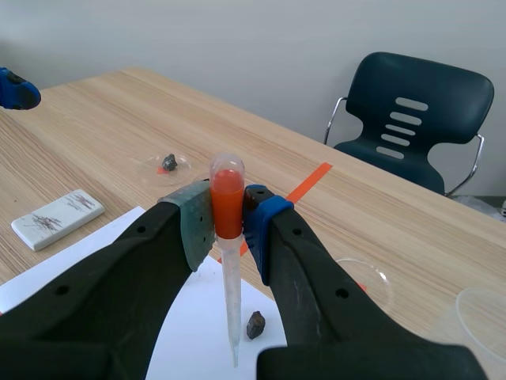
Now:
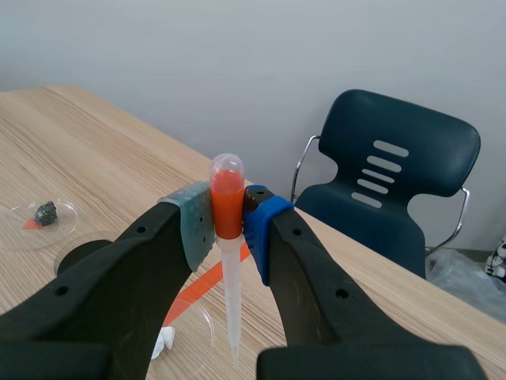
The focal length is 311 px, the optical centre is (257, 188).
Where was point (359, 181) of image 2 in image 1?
[383, 136]
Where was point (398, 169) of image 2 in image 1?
[419, 122]
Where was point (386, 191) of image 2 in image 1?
[407, 143]
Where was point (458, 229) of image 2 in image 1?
[473, 170]
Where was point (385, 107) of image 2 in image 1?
[406, 66]
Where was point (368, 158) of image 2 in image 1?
[391, 114]
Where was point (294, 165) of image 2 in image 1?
[325, 124]
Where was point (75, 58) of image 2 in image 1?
[130, 42]
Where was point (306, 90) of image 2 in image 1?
[333, 56]
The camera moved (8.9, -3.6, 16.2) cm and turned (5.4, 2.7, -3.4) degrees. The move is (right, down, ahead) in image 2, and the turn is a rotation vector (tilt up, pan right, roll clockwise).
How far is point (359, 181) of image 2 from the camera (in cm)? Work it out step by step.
In image 1: (383, 136)
Lens distortion: small
Without the rotation = (383, 136) rotated by (-5.4, -2.7, 3.4) degrees = (367, 173)
Disparity in x = 367 − 359 = 8 px, too small to triangulate
Estimated depth ≈ 109.7 cm
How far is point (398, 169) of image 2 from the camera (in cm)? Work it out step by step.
In image 1: (419, 122)
Lens distortion: small
Without the rotation = (419, 122) rotated by (-5.4, -2.7, 3.4) degrees = (401, 162)
Disparity in y = 162 − 169 = -7 px, too small to triangulate
Estimated depth ≈ 100.4 cm
